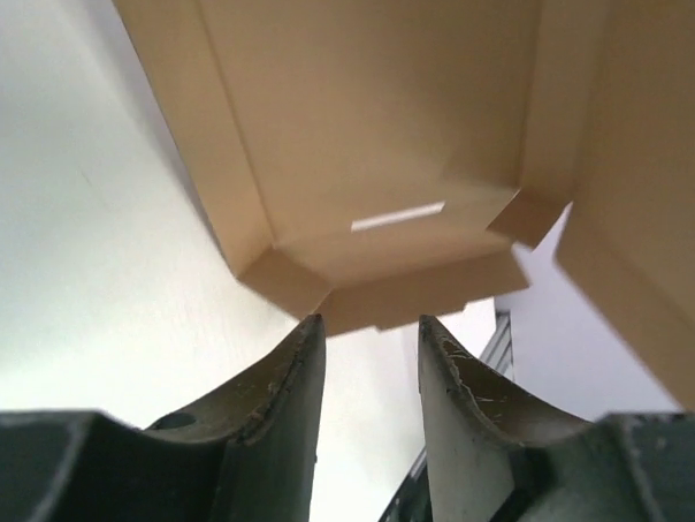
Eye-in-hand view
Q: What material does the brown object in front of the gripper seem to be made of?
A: It seems to be made of cardboard.
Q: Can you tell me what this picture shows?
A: A gripper's two dark fingers point toward an open brown box with folded flaps on a pale surface.
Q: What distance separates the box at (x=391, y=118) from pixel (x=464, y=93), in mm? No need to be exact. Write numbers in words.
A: Thirty-four millimetres
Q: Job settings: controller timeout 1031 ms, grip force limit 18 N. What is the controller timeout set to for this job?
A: The controller timeout is set to 1031 ms.
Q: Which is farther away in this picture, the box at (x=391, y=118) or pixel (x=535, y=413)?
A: The box at (x=391, y=118)
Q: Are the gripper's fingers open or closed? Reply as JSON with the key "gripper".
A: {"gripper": "open"}
